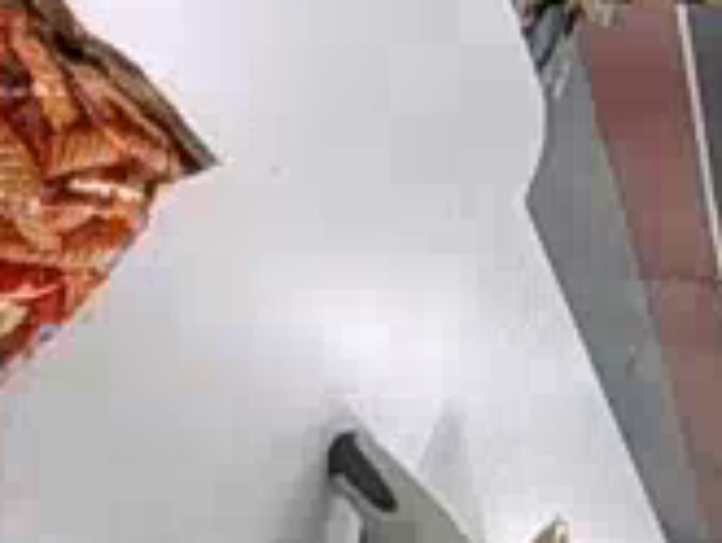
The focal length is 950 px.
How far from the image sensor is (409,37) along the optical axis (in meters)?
0.526

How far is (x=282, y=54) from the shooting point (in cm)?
42.9

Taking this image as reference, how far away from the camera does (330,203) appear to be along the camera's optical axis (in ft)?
1.596

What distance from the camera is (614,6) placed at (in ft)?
9.789

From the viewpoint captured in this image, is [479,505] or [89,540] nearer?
[89,540]

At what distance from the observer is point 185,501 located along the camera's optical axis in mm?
429

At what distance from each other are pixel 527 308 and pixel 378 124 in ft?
1.359

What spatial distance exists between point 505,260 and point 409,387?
0.249 m

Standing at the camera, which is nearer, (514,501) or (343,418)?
(343,418)

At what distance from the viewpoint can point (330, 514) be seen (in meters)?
0.545

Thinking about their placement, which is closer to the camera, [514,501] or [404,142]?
[404,142]

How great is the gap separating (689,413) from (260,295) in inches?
206.12

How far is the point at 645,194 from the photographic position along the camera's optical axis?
3.878 meters

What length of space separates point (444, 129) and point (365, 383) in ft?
0.519

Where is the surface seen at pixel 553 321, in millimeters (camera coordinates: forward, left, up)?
(962, -180, -47)

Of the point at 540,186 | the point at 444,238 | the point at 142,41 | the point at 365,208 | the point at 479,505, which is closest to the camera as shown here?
the point at 142,41

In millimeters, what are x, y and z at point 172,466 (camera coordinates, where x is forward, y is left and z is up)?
(416, 83, -86)

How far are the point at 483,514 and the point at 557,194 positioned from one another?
225.5cm

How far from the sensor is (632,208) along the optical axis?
12.283 feet

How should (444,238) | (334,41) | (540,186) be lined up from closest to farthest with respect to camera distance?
(334,41) < (444,238) < (540,186)

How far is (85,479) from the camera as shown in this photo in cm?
37.0

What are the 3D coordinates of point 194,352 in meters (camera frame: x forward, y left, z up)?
(0.415, 0.074, -0.036)

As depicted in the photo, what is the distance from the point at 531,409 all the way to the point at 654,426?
3.959 meters
